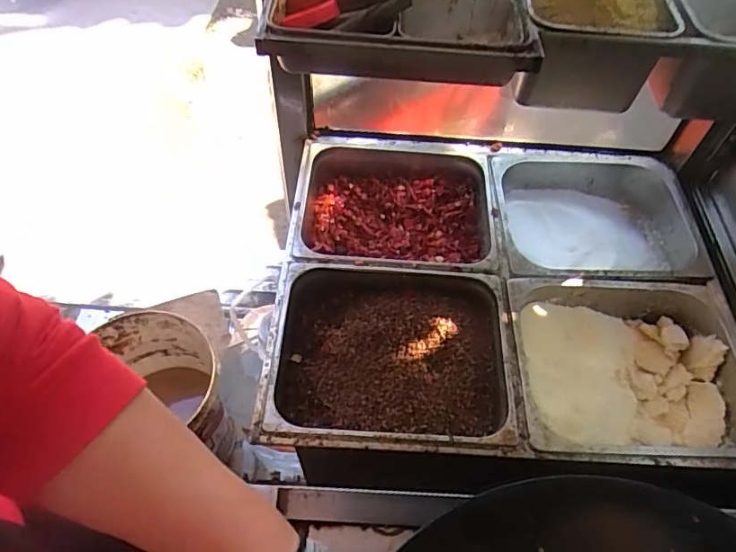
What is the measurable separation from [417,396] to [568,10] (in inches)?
20.01

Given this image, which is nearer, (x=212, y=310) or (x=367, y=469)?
(x=367, y=469)

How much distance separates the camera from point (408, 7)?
0.570 m

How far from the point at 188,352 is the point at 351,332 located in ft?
1.770

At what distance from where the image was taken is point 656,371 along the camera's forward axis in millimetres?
745

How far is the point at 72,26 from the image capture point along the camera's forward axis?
2.239m

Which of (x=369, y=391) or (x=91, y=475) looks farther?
(x=369, y=391)

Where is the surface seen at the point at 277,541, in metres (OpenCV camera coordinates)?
(-0.052, 0.153, 0.305)

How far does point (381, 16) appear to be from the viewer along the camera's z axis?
0.572 metres

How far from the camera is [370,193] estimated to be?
921 mm

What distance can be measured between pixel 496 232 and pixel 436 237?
4.11 inches

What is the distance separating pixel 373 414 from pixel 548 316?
304 mm

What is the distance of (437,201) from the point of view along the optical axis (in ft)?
2.985

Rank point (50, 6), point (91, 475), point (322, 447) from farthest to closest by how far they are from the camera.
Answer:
point (50, 6), point (322, 447), point (91, 475)

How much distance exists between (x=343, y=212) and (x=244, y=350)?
30.1cm

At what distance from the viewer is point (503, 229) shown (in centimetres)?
81.6

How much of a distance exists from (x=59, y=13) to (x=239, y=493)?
264.5 centimetres

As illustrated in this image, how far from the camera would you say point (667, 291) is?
76.4cm

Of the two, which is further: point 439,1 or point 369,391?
point 369,391

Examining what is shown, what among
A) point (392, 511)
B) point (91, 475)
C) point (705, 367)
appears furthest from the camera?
point (705, 367)

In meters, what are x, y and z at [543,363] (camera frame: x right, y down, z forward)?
(0.249, 0.125, 0.738)

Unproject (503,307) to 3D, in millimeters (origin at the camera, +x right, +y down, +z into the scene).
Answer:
(192, 45, 737)

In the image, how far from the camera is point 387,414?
2.221ft
